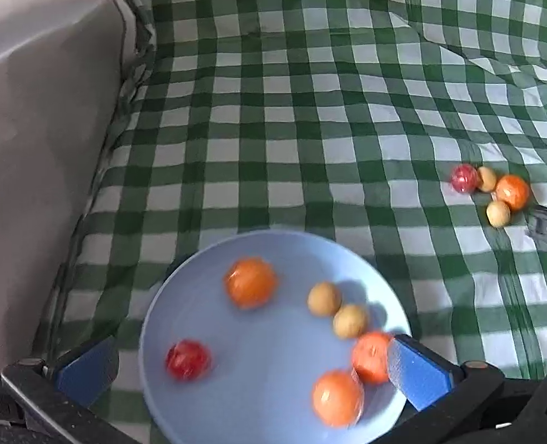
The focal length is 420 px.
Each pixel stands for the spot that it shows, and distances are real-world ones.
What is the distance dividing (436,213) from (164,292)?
264 mm

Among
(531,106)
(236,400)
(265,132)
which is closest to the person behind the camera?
(236,400)

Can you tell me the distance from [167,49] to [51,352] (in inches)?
16.63

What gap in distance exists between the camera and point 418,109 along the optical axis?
46.9 centimetres

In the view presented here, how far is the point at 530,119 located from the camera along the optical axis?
47.2 centimetres

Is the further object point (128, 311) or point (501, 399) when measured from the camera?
point (128, 311)

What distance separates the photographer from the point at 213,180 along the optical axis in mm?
398

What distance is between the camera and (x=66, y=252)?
0.322 metres

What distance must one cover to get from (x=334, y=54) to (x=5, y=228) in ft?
1.460

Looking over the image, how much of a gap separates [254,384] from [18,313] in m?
0.173

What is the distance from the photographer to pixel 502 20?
50.8 cm

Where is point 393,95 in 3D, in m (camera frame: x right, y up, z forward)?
(0.148, 0.156, 0.479)

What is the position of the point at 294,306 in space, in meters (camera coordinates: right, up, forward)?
(0.017, -0.066, 0.317)

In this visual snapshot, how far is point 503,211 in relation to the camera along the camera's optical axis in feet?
1.200

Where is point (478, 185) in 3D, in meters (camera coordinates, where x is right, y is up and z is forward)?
(0.216, 0.040, 0.396)

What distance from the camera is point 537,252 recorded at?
356mm

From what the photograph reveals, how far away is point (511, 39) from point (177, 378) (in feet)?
2.109

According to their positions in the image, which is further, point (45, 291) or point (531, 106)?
point (531, 106)

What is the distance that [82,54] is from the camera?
342 millimetres

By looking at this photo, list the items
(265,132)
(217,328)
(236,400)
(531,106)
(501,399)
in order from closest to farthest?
(501,399), (236,400), (217,328), (265,132), (531,106)

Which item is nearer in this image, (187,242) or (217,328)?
(217,328)

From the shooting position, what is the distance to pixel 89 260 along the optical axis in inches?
13.29

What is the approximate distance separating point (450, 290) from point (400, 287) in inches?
1.87
